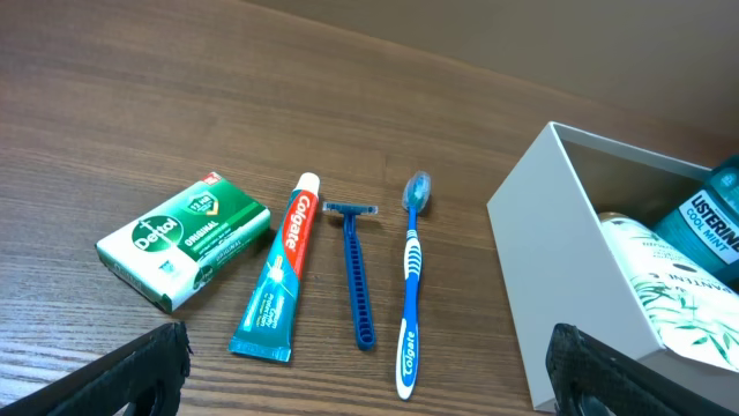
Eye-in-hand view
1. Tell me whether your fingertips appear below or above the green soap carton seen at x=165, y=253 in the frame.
below
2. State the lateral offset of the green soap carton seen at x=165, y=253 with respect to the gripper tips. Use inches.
left 4.6in
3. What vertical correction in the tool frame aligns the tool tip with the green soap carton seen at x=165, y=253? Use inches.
down 1.8in
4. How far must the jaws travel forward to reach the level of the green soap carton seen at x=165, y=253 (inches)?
about 4.3in
